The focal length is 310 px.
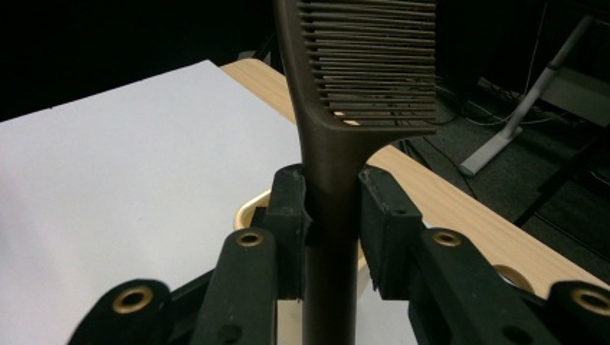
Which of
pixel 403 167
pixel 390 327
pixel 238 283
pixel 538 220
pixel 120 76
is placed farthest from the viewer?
pixel 538 220

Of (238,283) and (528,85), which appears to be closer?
(238,283)

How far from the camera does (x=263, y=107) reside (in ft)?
1.532

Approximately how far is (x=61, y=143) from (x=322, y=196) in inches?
16.62

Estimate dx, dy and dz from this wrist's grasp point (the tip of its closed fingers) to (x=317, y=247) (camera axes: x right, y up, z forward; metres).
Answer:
(-0.005, -0.017, -0.016)

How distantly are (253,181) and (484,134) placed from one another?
1498 mm

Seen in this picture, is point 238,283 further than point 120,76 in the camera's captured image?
No

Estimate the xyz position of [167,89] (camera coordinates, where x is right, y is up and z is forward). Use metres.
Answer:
(-0.209, 0.126, 0.476)

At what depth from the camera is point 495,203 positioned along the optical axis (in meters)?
1.227

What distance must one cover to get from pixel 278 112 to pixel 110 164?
0.776ft

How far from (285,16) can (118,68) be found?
3.396ft

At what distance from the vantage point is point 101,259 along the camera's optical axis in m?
0.286

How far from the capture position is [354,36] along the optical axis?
0.092 metres

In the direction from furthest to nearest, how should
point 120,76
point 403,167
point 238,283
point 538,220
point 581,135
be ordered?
point 581,135 → point 538,220 → point 120,76 → point 403,167 → point 238,283

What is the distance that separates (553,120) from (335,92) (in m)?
1.990

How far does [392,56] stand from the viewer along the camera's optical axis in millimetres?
95

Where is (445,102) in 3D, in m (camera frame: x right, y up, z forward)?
(0.762, 0.375, 1.688)

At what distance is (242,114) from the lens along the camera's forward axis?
45.0 cm

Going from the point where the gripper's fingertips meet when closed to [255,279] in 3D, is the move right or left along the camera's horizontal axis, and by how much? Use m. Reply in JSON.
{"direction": "left", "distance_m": 0.018}

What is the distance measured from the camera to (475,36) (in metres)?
1.292

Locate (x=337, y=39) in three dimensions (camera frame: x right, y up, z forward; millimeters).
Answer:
(10, 39, 92)

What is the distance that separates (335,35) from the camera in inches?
3.59

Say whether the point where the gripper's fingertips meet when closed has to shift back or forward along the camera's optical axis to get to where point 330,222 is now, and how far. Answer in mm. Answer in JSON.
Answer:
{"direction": "back", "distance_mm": 18}

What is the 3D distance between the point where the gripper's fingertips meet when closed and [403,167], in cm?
33.2

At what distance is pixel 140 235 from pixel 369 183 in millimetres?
288

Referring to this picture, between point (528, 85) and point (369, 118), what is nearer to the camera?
point (369, 118)

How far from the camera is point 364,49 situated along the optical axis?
9.4 cm
